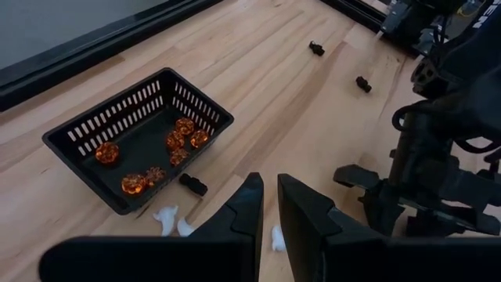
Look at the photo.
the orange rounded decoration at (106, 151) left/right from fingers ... left 17.4 centimeters
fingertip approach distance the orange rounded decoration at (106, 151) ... 16.5 centimeters
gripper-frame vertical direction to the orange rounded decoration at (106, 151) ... down
